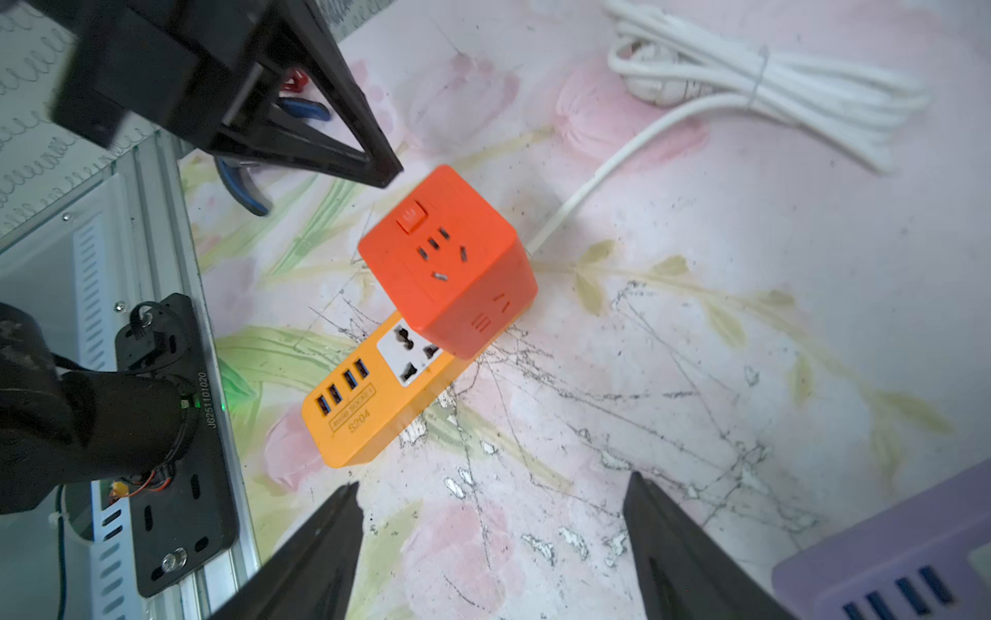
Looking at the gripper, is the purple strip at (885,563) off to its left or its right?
right
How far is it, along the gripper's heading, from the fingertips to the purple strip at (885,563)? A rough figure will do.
2 centimeters
